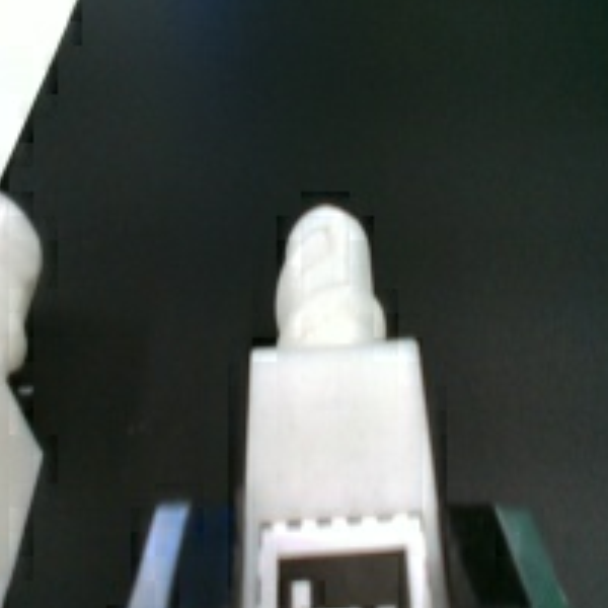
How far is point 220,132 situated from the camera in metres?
0.16

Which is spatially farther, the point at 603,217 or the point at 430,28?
the point at 430,28

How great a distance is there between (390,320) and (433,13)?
0.279ft

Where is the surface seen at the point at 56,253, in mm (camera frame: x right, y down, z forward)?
(-72, -8, 140)

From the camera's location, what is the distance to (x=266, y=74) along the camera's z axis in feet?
0.55

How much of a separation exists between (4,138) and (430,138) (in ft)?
0.46

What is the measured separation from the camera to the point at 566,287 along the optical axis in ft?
0.43

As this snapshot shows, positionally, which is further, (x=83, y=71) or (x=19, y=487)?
(x=83, y=71)

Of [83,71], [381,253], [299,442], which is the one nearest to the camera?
[299,442]

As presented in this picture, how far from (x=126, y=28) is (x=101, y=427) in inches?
3.89

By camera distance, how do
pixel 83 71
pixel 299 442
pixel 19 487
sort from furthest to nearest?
pixel 83 71, pixel 19 487, pixel 299 442

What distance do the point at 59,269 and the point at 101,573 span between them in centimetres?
5.6

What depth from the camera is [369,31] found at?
17.5cm

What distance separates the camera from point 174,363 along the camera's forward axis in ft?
0.41

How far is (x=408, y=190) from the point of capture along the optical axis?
14.5cm

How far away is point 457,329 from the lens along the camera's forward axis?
4.95 inches

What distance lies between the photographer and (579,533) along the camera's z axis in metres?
0.10

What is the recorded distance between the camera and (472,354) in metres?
0.12

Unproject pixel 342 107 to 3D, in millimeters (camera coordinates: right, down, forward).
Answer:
(13, -37, 160)

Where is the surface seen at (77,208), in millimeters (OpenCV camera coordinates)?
(-69, -16, 146)

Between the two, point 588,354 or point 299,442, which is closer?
point 299,442

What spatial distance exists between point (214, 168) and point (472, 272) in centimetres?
8.0

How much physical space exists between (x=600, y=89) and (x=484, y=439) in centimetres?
9.3
